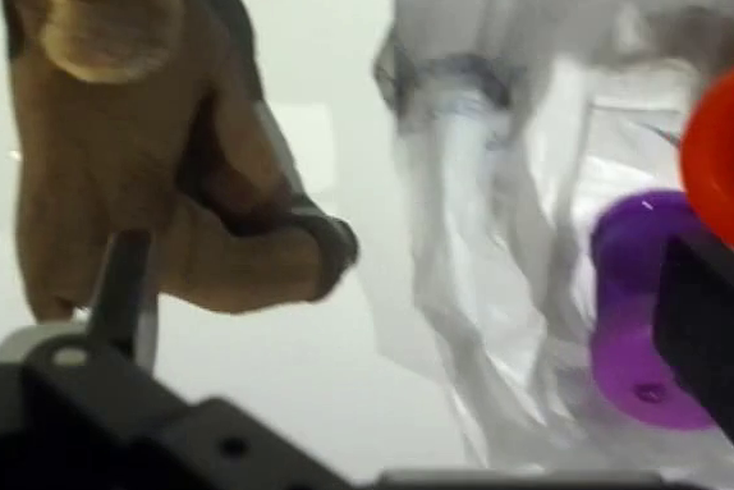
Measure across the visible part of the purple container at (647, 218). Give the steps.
Real size ≈ 6.9 cm
Edges: (644, 194), (653, 425)
Size in pixels = √((653 − 644)² + (425 − 194)²) = 231 px
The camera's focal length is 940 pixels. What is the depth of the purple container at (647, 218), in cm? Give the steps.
Depth = focal length × real size ÷ size in pixels = 940 × 6.9 ÷ 231 = 28.1 cm
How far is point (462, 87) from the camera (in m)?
0.245
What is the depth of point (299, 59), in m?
0.310
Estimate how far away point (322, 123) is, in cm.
32.3
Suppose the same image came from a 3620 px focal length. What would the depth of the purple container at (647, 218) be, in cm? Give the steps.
Depth = focal length × real size ÷ size in pixels = 3620 × 6.9 ÷ 231 = 108.1 cm
